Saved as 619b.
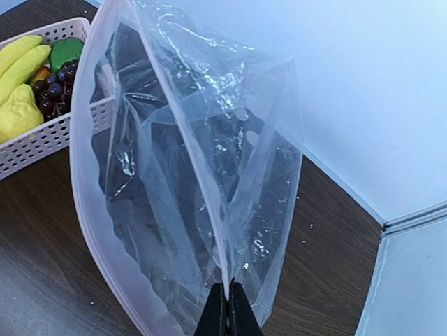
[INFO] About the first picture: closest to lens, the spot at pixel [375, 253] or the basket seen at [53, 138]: The basket seen at [53, 138].
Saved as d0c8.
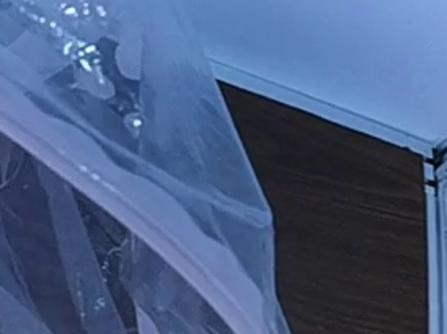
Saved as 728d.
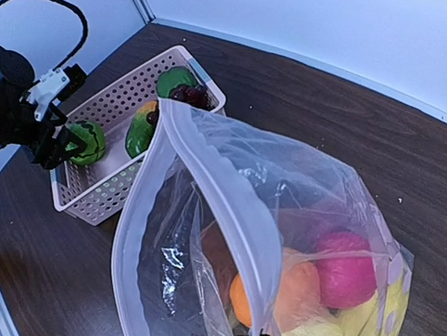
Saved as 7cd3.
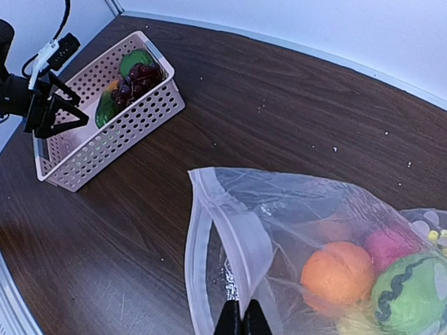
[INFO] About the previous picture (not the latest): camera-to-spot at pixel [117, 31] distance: 81.2 centimetres.
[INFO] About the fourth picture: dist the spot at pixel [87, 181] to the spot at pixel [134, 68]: 22.4 centimetres.
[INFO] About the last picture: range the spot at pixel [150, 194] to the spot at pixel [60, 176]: 17.0 centimetres.
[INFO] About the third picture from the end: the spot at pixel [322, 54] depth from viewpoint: 52.1 centimetres.
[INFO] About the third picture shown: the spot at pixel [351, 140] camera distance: 42.7 centimetres.
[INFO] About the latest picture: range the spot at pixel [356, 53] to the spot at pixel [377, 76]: 5.7 centimetres.
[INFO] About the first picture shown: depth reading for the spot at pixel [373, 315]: 38.8 centimetres.
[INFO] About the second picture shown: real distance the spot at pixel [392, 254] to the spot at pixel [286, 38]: 22.6 centimetres.
